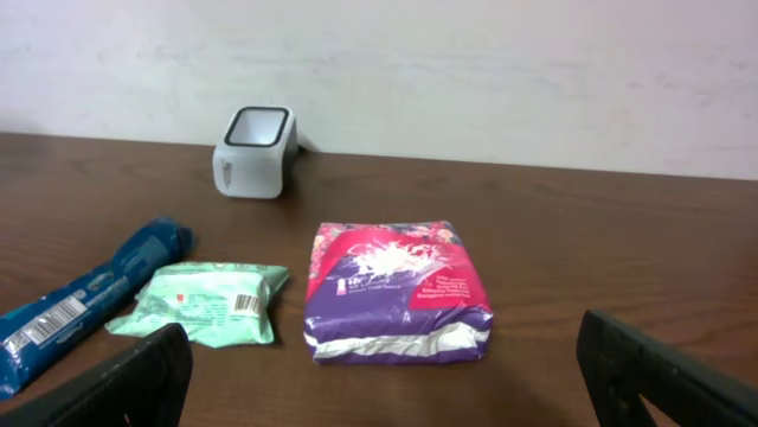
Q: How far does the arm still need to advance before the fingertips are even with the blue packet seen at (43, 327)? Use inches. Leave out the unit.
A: 5.6
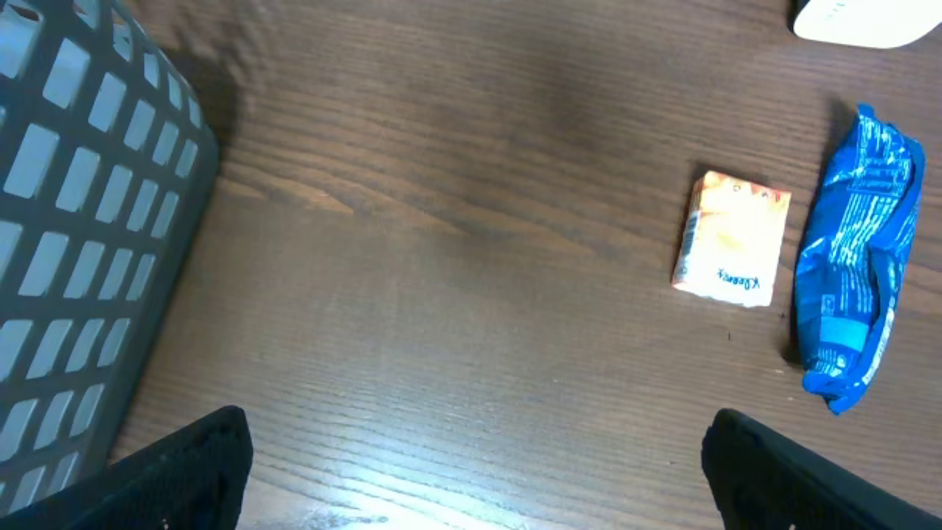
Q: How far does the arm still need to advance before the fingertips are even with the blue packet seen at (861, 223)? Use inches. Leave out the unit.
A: 8.4
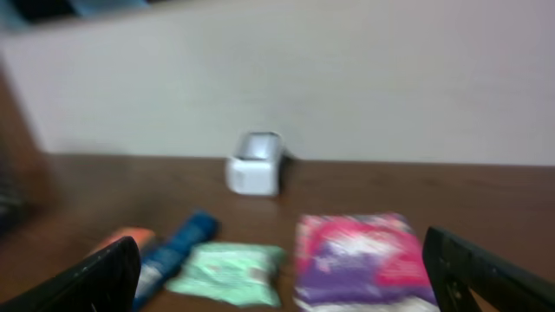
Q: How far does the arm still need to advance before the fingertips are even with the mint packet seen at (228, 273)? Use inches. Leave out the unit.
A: 6.5
